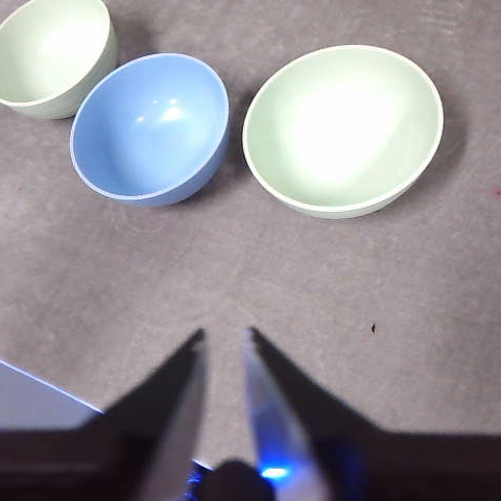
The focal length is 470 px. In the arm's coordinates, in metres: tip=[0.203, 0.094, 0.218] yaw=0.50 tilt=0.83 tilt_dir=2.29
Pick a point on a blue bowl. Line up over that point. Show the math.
Blue bowl: at (151, 125)
Spot straight below the gripper: (297, 413)
Error right in the image ≈ -0.118 m
Error up in the image ≈ 0.251 m
Image right, in the arm's axes = (cos(yaw), sin(yaw)) = (cos(0.50), sin(0.50)) = (0.878, 0.479)
Image up, in the arm's axes = (-sin(yaw), cos(yaw)) = (-0.479, 0.878)
Move = error right × image right + error up × image up = -0.118 × (0.878, 0.479) + 0.251 × (-0.479, 0.878) = (-0.224, 0.164) m
New position = tip + move = (0.203, 0.094) + (-0.224, 0.164) = (-0.021, 0.258) m
Length of the move = √((-0.224)² + 0.164²) = 0.278 m
Lined up before the move (within 0.02 m)? 0.278 ≥ 0.02, so no
